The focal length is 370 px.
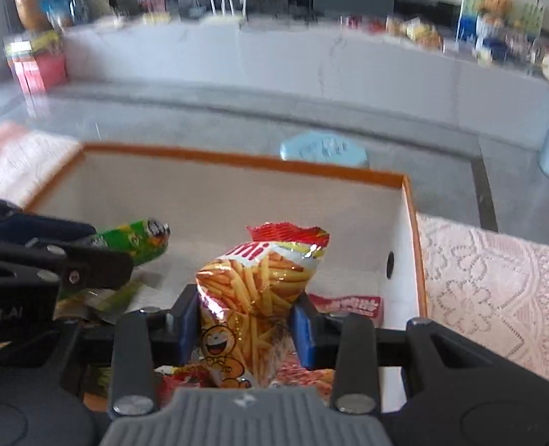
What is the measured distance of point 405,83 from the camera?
53.17 inches

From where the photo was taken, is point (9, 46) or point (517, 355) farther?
point (9, 46)

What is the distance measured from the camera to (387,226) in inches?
11.96

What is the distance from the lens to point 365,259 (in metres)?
0.33

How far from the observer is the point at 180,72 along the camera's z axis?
1.63m

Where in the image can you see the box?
(410,230)

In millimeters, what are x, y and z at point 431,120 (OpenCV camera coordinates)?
(644, -407, 1415)

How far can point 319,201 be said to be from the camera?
0.30 metres

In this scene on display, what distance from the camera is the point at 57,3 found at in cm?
158.9

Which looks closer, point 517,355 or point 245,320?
point 245,320

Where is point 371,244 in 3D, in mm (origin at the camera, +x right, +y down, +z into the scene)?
(84, 19, 319)

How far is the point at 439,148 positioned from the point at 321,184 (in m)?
1.16

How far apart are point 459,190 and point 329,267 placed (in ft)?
3.08

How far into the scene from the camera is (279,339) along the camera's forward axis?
125 millimetres

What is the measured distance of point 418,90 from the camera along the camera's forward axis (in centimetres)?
135.2

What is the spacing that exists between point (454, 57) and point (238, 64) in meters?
0.89

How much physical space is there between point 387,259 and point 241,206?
133mm

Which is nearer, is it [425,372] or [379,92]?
[425,372]

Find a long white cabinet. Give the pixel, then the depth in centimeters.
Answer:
(302,58), 142.1 centimeters
